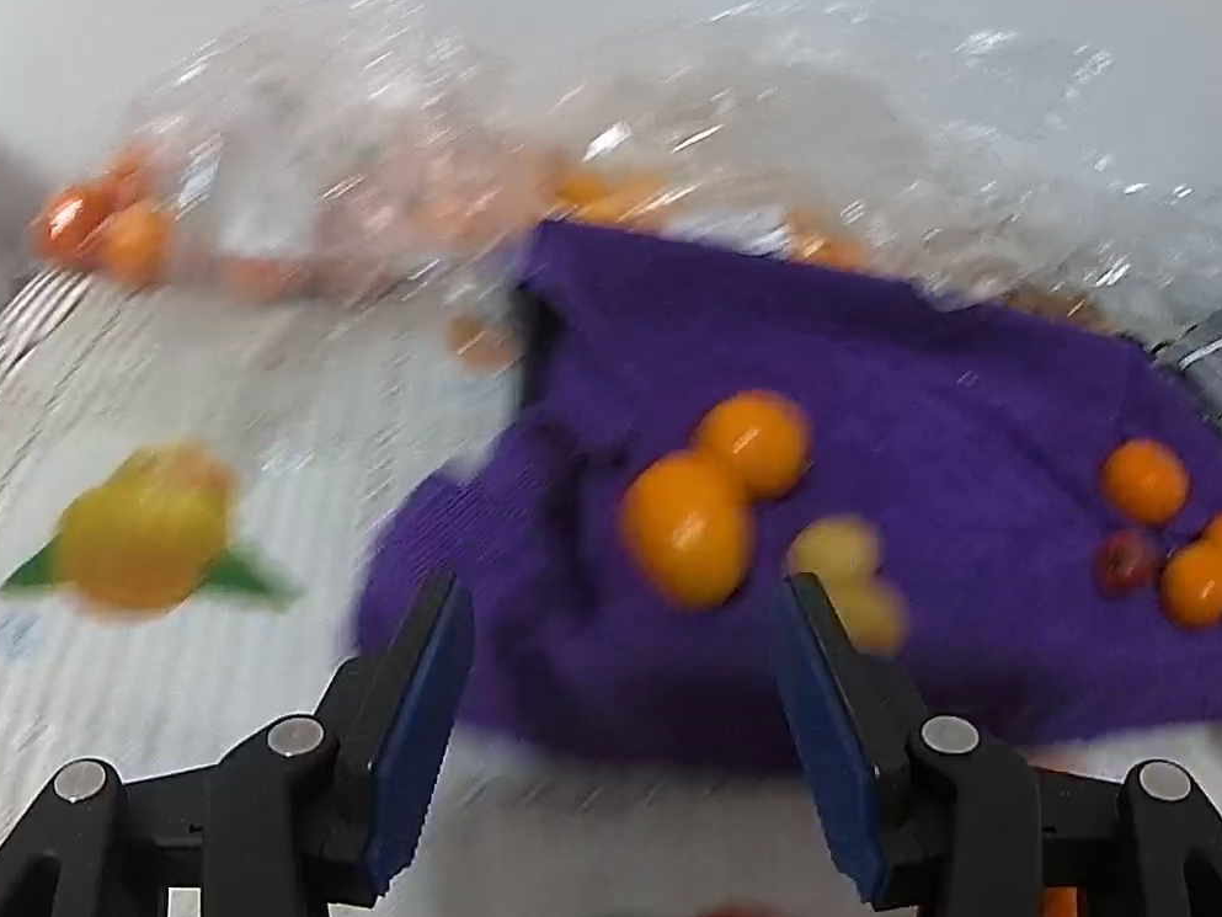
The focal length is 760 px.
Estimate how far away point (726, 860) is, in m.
0.147
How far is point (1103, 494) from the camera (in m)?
0.275
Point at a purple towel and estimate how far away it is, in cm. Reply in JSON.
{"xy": [958, 428], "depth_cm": 30.2}
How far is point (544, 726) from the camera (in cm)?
15.3
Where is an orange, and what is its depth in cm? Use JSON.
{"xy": [684, 512], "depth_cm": 19.5}
